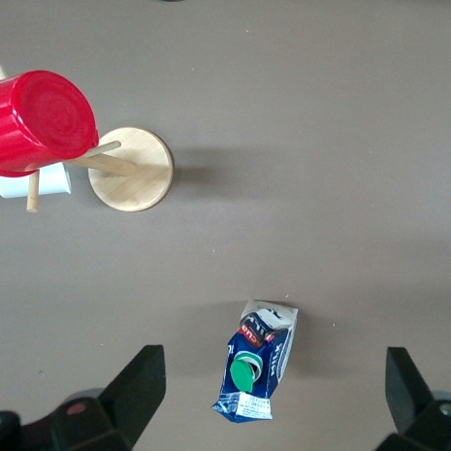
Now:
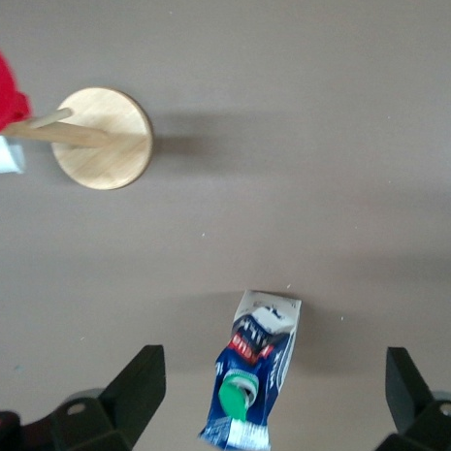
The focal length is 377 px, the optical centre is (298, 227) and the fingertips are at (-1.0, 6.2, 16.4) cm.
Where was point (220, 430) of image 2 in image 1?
[230, 402]
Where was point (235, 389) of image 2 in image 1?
[244, 363]
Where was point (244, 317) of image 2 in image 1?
[250, 314]
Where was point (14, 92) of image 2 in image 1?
[94, 127]
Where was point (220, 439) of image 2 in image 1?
[230, 410]
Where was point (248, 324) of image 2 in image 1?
[253, 319]
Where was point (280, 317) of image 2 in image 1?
[280, 318]
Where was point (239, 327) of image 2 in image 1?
[246, 320]
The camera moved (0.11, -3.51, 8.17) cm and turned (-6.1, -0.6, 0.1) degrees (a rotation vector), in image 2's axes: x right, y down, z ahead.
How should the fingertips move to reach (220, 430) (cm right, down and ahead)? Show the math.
Same point in image 1: (230, 402)
Lens distortion: small
Without the rotation = (230, 402) rotated by (6.1, 0.6, -0.1) degrees = (237, 355)
Parallax in y = 355 - 430 = -75 px
Pixels from centre = 355 - 227 = 128 px
Depth = (focal length · move down - pixels from centre · move ahead) / parallax = (377 · (-3.51) - 128 · 8.17) / (-75) = (-1323.27 - 1045.76) / (-75) = -2369.03 / (-75) = 31.6 cm
Right of the camera ≈ -6.6 cm
Down from the camera ≈ 17.2 cm
From the fingertips = (right, down, depth) - fingertips = (-6.6, 17.2, 31.6) - (-1.0, 6.2, 16.4) = (-5.6, 11.0, 15.2) cm
If I closed now, would that point be between the fingertips? no
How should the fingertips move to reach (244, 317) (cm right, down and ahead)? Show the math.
Same point in image 1: (250, 314)
Lens distortion: small
Without the rotation = (250, 314) rotated by (6.1, 0.6, -0.1) degrees = (255, 273)
Parallax in y = 273 - 317 = -44 px
Pixels from centre = 273 - 227 = 46 px
Depth = (focal length · move down - pixels from centre · move ahead) / parallax = (377 · (-3.51) - 46 · 8.17) / (-44) = (-1323.27 - 375.82) / (-44) = -1699.09 / (-44) = 38.6 cm
Right of the camera = (x - centre x) · depth / focal length = (244 - 298) · 38.6 / 377 = -5.5 cm
Down from the camera = (y - centre y) · depth / focal length = (317 - 227) · 38.6 / 377 = 9.2 cm
From the fingertips = (right, down, depth) - fingertips = (-5.5, 9.2, 38.6) - (-1.0, 6.2, 16.4) = (-4.5, 3.0, 22.2) cm
If I closed now, would that point be between the fingertips? no
